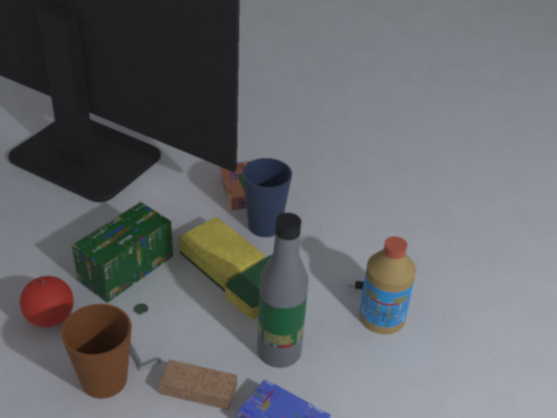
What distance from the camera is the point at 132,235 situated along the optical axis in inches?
44.75

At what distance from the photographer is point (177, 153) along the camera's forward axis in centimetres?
140.8

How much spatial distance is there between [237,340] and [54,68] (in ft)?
1.690

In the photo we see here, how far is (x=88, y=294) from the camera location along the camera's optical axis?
3.756ft

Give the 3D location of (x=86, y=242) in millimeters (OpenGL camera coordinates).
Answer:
(-267, -47, -1122)

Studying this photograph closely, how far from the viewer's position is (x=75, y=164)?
1356 millimetres

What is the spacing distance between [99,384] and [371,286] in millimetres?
370

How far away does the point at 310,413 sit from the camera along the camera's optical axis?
38.41 inches

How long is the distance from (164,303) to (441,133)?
2.109ft

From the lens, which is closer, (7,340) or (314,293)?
(7,340)

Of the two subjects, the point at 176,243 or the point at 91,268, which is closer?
the point at 91,268

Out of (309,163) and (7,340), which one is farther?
(309,163)

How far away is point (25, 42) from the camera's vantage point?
129.4cm

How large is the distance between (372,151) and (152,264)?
18.72 inches

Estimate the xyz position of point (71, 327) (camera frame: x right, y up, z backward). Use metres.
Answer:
(-0.254, -0.146, -0.990)

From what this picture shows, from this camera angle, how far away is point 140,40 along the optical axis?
1.155 metres

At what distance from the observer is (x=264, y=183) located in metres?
1.255
